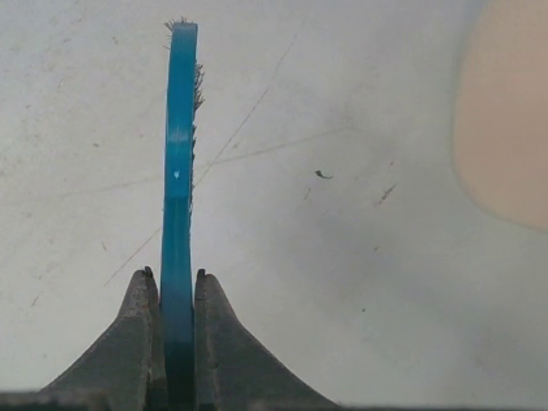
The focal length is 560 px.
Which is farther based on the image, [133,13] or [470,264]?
[133,13]

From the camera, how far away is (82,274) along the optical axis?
1.175 ft

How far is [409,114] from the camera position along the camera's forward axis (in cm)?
43.7

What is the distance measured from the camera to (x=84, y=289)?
355 mm

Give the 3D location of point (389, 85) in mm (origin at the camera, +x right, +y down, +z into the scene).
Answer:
(85, -90, 443)

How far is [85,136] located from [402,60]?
247 mm

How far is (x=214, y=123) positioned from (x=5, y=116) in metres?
0.15

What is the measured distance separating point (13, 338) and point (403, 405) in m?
0.25

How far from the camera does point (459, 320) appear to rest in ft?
1.27

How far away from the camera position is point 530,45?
1.062 feet

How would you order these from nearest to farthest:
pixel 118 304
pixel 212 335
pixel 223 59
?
pixel 212 335 → pixel 118 304 → pixel 223 59

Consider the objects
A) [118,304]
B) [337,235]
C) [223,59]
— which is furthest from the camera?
[223,59]

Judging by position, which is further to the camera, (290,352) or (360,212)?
(360,212)

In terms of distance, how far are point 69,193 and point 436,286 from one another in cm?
25.6

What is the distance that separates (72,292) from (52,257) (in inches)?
1.11

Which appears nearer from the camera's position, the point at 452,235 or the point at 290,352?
the point at 290,352

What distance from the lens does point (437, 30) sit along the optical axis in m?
0.47

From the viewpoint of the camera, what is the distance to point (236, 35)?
439mm

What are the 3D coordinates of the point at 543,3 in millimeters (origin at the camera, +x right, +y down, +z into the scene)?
(137, -104, 314)

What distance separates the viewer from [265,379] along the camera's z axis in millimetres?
80

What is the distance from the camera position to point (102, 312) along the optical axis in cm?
35.2

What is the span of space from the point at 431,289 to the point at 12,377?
0.913 ft

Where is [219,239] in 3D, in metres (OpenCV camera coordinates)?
(-0.038, 0.023, 0.382)
